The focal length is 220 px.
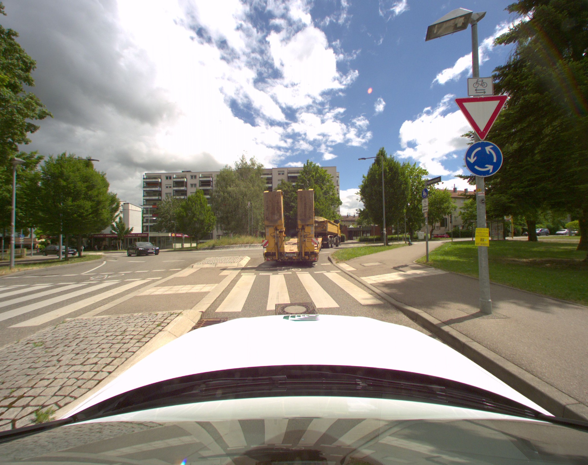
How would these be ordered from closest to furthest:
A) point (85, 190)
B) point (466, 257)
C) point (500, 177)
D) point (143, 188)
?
point (500, 177) → point (466, 257) → point (85, 190) → point (143, 188)

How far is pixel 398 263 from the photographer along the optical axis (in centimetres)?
908

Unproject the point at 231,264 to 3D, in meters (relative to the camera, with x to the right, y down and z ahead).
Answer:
(-3.12, 1.55, 10.32)

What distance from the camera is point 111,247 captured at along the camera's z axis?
46955 millimetres

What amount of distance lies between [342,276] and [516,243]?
71.5 ft

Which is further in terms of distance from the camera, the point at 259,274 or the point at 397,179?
the point at 397,179

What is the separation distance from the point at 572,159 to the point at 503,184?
1761mm

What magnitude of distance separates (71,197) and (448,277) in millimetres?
20808

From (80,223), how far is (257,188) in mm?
34108

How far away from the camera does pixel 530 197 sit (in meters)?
7.84

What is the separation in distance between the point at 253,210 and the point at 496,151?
143ft

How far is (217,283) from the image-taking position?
6.61 m

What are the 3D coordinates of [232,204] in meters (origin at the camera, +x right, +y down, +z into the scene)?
(-13.53, -5.40, 45.51)

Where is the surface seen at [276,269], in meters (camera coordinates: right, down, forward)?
(-0.96, 1.63, 9.61)

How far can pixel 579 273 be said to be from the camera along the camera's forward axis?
20.5 feet

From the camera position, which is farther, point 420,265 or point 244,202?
point 244,202

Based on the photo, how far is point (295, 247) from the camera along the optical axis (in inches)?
421

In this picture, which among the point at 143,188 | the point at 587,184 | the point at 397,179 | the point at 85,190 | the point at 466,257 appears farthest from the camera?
the point at 143,188

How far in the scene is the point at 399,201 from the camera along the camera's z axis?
21.3 m

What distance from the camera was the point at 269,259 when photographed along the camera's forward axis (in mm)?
10214

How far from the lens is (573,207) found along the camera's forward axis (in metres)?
9.78

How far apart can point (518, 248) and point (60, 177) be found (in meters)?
30.4

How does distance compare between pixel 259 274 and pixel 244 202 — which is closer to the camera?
pixel 259 274
